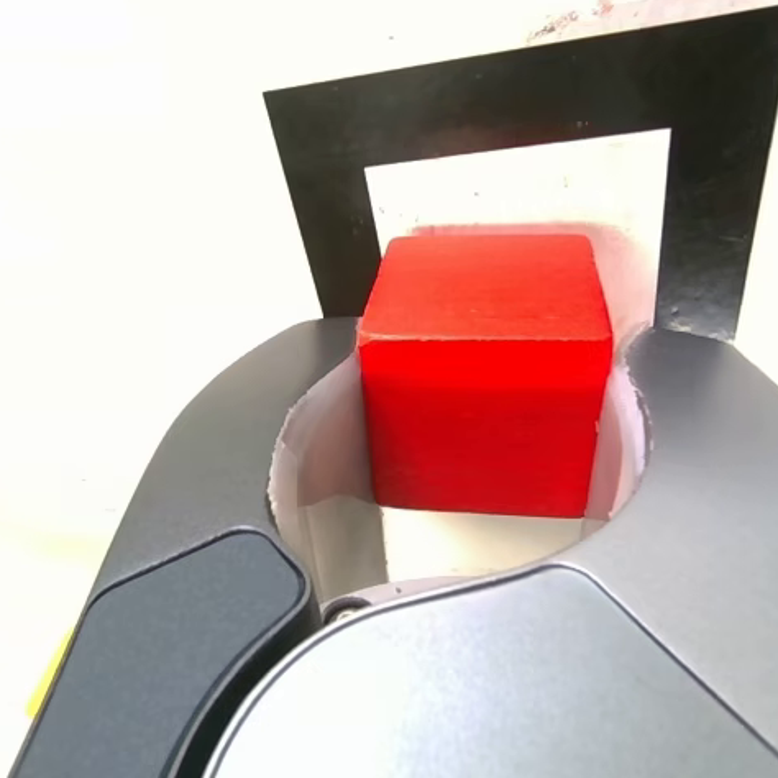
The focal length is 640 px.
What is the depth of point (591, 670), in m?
0.054
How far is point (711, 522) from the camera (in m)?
0.066
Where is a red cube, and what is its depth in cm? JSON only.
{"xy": [486, 335], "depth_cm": 10.0}
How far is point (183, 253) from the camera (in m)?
0.159
